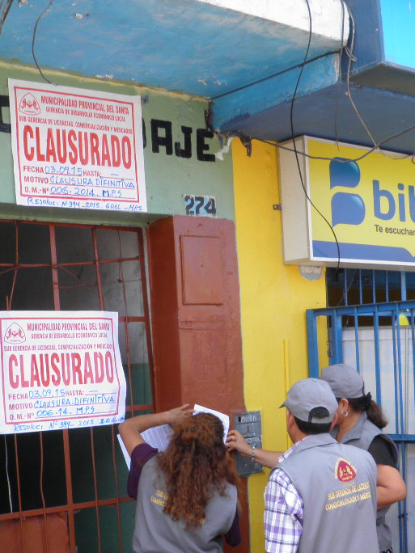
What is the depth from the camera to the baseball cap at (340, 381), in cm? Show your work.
Opposite edges: (319, 378), (362, 378)
True size across the line of sight ≈ 18.1 cm
Apparent size = 362 − 319 = 43 px
Focal length ≈ 840 px
Distance from the camera = focal length × true size ÷ apparent size = 840 × 18.1 ÷ 43 = 353.6 cm
